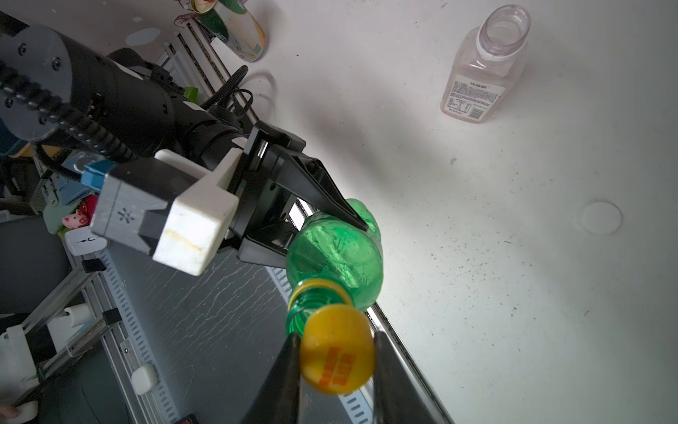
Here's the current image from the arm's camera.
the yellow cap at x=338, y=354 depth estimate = 3.2 inches
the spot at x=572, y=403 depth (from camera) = 12.3 inches
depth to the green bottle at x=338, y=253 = 5.6 inches
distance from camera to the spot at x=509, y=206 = 13.2 inches
